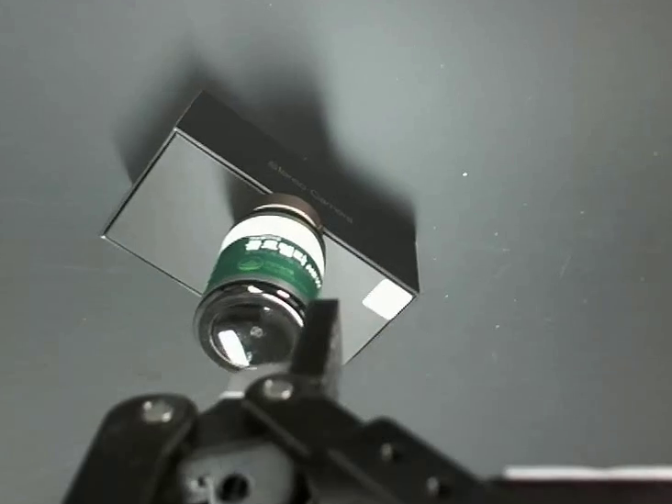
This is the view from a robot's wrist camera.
1. What is the distance between the camera and point column 236, row 348?
a: 0.356 m
b: 0.751 m
c: 0.168 m
a
2. Of point column 290, row 130 and point column 510, row 444, which has the smaller depth?
a: point column 290, row 130
b: point column 510, row 444
a
3. Camera distance of point column 140, row 59?
a: 0.279 m
b: 0.483 m
c: 0.161 m
b
4. Which is nearer in depth, point column 152, row 365 or point column 233, row 466?
a: point column 152, row 365
b: point column 233, row 466
b
5. I'd like the distance from the camera to point column 565, row 127.
a: 0.333 m
b: 0.484 m
b
